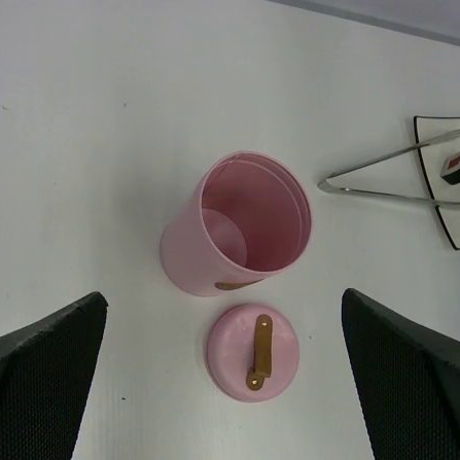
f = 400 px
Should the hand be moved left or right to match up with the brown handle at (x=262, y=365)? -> Right, judging by the image.
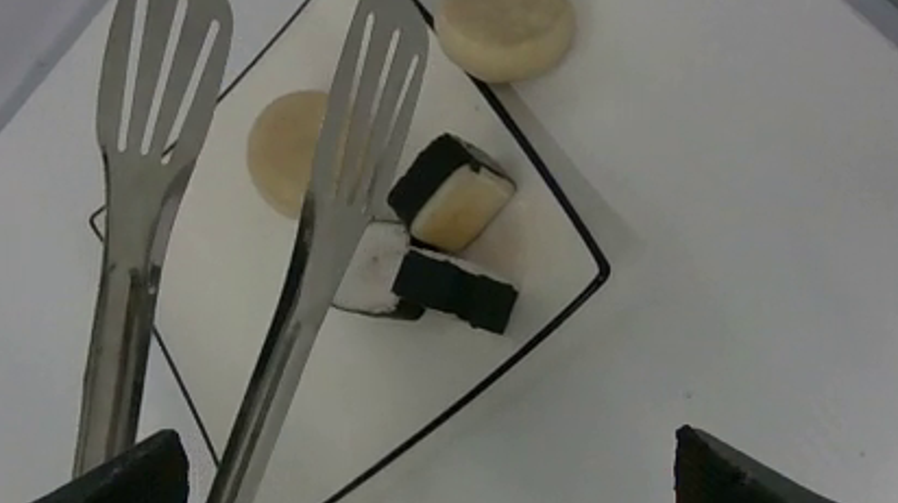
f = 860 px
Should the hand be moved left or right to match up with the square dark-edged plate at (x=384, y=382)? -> Left, judging by the image.
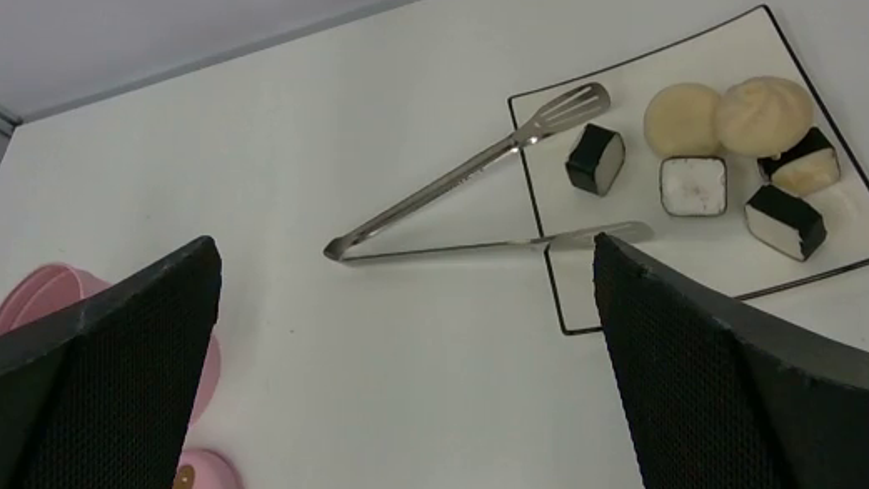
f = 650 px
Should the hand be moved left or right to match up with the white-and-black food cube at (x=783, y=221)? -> Right, judging by the image.
